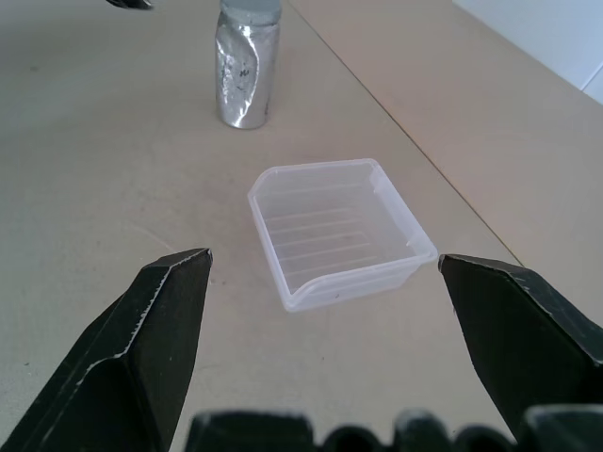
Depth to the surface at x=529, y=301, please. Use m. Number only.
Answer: 0.069
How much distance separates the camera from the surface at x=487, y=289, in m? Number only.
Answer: 0.081
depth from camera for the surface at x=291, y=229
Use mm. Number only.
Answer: 301
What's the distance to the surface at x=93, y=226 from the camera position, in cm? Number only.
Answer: 27.0
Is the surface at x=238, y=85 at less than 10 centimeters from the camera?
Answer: no
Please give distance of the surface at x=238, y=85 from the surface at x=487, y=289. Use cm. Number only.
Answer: 30.3
